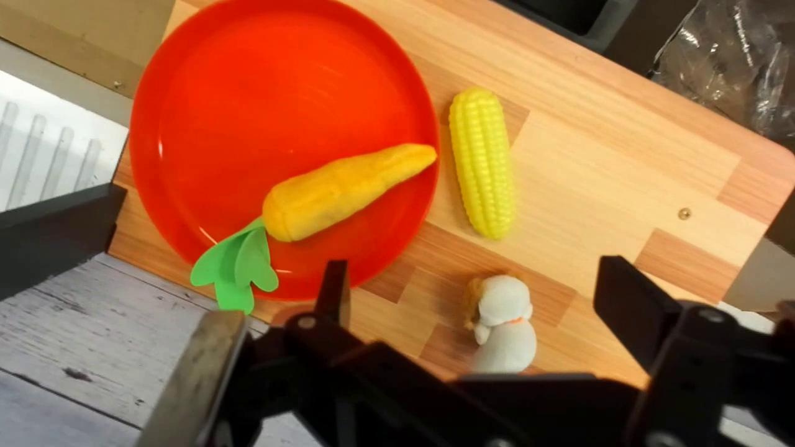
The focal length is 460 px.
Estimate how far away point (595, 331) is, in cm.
31.5
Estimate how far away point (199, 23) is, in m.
0.264
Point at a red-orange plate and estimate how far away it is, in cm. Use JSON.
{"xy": [282, 90], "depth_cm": 27.9}
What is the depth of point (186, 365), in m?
0.097
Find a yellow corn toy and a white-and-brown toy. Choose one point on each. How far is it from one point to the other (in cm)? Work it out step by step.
Yellow corn toy: at (481, 146), depth: about 26.2 cm
White-and-brown toy: at (498, 308), depth: about 27.8 cm
Gap in the image plane: about 9.7 cm
Depth gap = 27.8 - 26.2 = 1.6 cm
Distance = sqrt(gap in the image plane^2 + depth gap^2) = sqrt(9.7^2 + 1.6^2) = 9.8 cm
